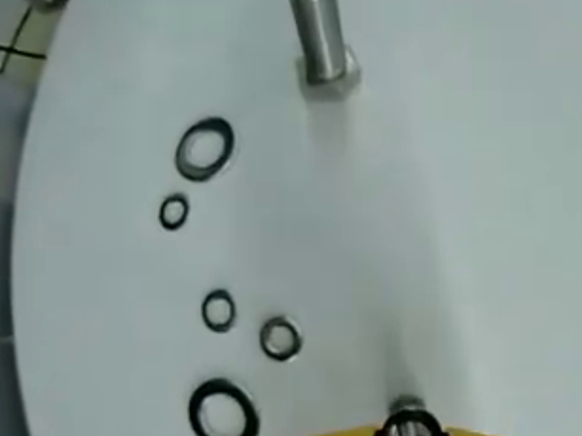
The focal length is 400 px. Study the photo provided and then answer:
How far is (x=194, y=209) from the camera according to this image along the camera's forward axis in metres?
0.195

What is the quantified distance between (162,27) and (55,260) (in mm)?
162

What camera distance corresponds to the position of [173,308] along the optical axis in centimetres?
18.2

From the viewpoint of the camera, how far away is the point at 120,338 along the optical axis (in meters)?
0.186

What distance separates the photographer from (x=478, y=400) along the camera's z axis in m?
0.138

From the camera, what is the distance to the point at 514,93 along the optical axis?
17.5 centimetres

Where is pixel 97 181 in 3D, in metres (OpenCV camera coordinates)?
(-0.116, -0.023, 0.218)

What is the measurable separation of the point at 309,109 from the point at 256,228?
0.065m

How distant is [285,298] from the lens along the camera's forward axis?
171 mm

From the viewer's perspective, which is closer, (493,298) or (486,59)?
(493,298)

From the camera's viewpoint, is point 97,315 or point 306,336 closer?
point 306,336

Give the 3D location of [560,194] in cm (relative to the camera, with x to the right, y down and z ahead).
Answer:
(12.1, -1.4, 15.5)

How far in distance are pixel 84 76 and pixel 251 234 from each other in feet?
0.625

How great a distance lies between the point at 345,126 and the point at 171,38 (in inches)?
5.56

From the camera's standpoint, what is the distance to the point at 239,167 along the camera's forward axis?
19.6 centimetres

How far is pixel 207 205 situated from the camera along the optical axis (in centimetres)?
19.4
